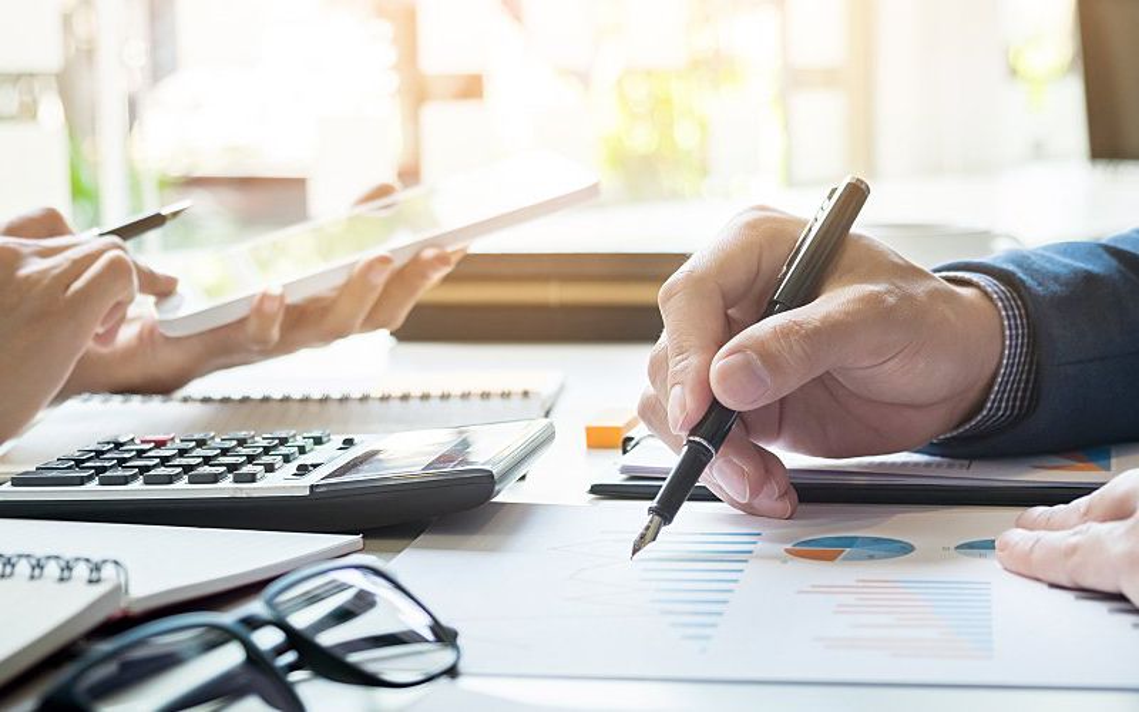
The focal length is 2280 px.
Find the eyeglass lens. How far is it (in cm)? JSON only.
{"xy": [368, 624], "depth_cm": 60.6}
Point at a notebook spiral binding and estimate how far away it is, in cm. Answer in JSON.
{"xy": [311, 398], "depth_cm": 90.9}
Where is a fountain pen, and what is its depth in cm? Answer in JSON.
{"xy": [780, 302], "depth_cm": 74.1}
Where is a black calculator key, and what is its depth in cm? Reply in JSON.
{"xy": [53, 479], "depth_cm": 70.7}
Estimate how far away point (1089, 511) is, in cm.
67.1
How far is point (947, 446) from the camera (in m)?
0.785
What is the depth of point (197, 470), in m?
0.711
